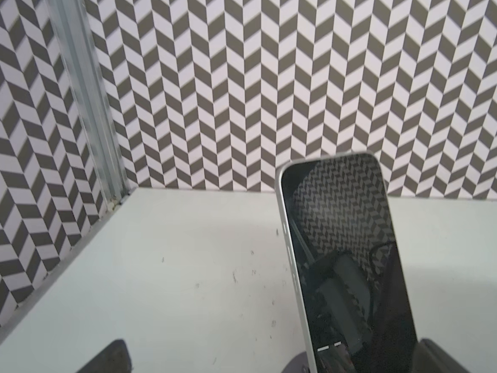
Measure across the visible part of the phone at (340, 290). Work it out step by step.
Real size ~ 6.6 cm
Endpoints: (297, 297), (403, 282)
Apparent size = sqrt((403 - 297)**2 + (297 - 282)**2) = 107 px
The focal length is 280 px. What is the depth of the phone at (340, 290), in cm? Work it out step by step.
Depth = focal length * real size / apparent size = 280 * 6.6 / 107 = 17.3 cm
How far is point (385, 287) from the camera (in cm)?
17.2
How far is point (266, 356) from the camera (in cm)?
24.9
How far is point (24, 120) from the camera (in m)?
0.340
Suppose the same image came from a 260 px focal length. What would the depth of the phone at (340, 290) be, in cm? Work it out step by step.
Depth = focal length * real size / apparent size = 260 * 6.6 / 107 = 16.0 cm
